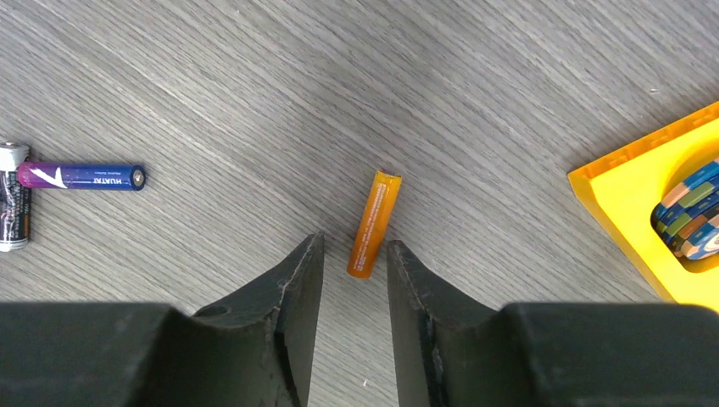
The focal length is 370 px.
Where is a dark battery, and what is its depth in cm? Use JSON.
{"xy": [13, 152], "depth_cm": 13.6}
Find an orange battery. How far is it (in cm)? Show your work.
Pixel: (385, 186)
Endpoints: (357, 276), (389, 175)
Size in the image = sqrt((389 - 357)**2 + (276 - 175)**2) = 106 px
Physical size ~ 4.4 cm
Distance from the camera = focal length * physical size / size in the image = 370 * 4.4 / 106 = 15.4 cm
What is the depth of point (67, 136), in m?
0.142
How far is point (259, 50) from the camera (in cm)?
13.5
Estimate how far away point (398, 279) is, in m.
0.098
